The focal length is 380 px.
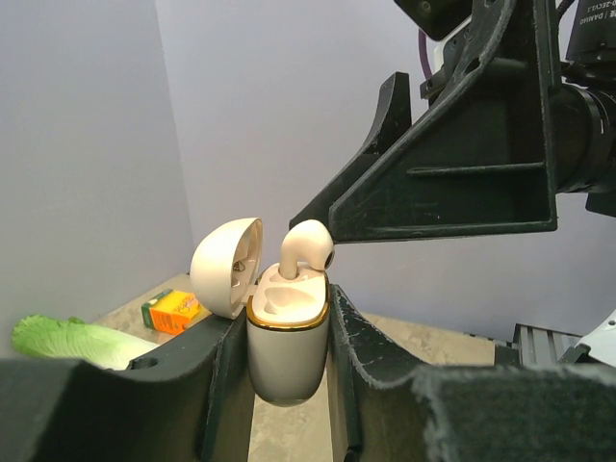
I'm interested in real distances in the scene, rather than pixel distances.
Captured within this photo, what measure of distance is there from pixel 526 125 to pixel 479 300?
0.595m

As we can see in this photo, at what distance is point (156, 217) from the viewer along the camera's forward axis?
829 millimetres

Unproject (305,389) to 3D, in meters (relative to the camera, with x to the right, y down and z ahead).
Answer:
(-0.002, 0.042, 0.101)

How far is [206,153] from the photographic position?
83.3cm

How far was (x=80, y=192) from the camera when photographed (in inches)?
26.24

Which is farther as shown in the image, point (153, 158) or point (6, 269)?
point (153, 158)

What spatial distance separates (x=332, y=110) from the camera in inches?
26.54

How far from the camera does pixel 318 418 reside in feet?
1.596

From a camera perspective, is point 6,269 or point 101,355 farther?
point 6,269

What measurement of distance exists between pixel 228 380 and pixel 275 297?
0.101 ft

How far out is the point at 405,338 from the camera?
0.646 m

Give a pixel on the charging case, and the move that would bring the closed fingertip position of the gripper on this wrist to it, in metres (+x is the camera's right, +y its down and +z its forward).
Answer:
[287,351], offset (0.001, 0.006, -0.053)

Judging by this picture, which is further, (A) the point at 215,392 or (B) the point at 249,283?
(B) the point at 249,283

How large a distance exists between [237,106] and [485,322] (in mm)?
634

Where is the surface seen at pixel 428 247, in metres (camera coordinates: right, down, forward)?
(0.208, 0.025, 0.680)

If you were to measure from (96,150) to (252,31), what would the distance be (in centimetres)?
36.3

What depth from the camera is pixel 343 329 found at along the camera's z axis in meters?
0.097

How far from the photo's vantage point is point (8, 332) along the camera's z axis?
0.591 meters
